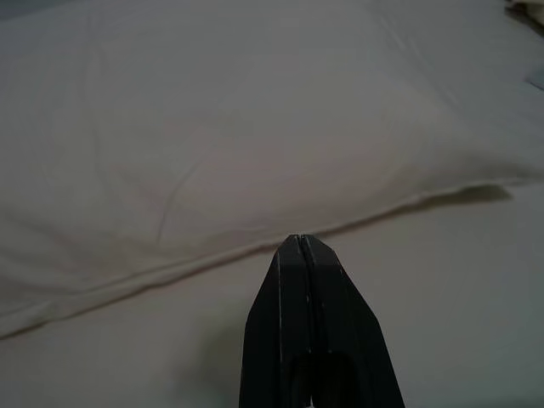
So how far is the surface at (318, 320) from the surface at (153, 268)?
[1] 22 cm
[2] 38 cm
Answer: 1
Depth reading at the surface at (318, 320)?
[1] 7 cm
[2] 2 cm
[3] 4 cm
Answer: 1
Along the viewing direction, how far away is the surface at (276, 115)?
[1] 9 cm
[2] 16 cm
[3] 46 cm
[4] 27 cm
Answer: 4
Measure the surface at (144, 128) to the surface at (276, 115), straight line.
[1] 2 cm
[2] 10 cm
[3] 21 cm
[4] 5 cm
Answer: 2
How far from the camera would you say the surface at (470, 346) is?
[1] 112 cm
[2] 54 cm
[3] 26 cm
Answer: 3
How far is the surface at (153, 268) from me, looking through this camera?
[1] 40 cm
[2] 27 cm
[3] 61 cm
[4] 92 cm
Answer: 2
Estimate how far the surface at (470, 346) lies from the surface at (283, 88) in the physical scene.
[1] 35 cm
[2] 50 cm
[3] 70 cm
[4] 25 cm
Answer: 4
